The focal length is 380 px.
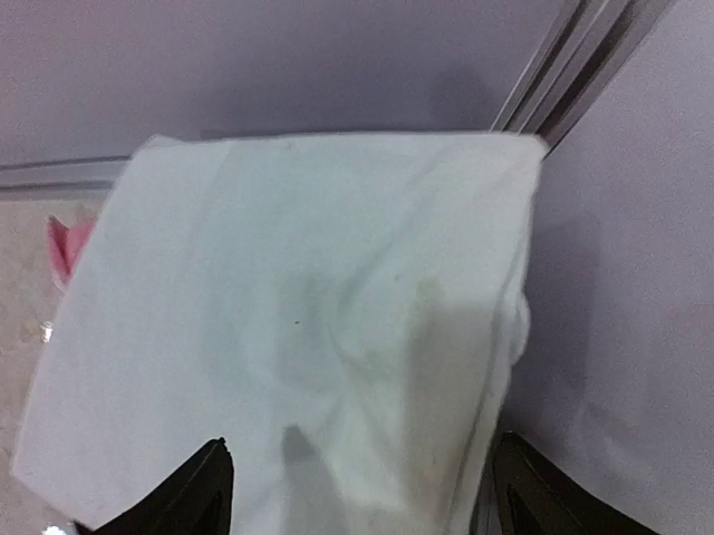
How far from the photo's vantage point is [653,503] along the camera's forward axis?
9.5 centimetres

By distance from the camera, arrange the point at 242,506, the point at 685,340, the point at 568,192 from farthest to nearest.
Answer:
the point at 568,192 > the point at 242,506 > the point at 685,340

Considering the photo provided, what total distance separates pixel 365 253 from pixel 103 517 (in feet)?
0.609

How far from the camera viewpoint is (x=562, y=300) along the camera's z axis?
0.631 feet

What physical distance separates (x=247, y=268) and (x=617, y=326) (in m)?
0.163

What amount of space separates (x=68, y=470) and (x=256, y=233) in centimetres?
16.0

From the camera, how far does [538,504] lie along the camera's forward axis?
0.065 metres

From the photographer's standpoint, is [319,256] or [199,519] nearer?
[199,519]

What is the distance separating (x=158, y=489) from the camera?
0.211ft

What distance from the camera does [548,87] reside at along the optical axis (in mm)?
179

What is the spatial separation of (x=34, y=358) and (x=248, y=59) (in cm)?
27.3

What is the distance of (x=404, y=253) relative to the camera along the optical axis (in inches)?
5.15

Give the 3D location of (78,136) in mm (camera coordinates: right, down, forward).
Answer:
(-231, -107, 243)

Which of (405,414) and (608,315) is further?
(608,315)

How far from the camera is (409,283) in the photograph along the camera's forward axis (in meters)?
0.129

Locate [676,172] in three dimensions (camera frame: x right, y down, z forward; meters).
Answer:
(0.124, -0.037, 0.109)

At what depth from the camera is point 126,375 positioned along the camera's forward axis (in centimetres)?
14.9

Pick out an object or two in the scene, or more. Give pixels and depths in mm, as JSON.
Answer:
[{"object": "T-shirt", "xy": [311, 301], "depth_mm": 142}]
